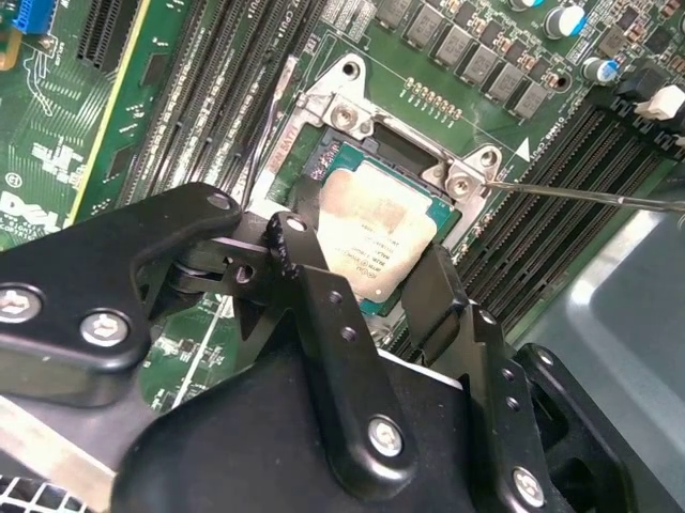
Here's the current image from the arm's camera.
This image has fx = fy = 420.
- closest between the surface at x=109, y=195 and the surface at x=196, y=235: surface at x=196, y=235
- nearer the camera, the surface at x=610, y=110 or the surface at x=395, y=404: surface at x=395, y=404
- nearest pick (the surface at x=375, y=428, the surface at x=258, y=72): surface at x=375, y=428
- camera depth of the surface at x=297, y=50 (cm): 13.1
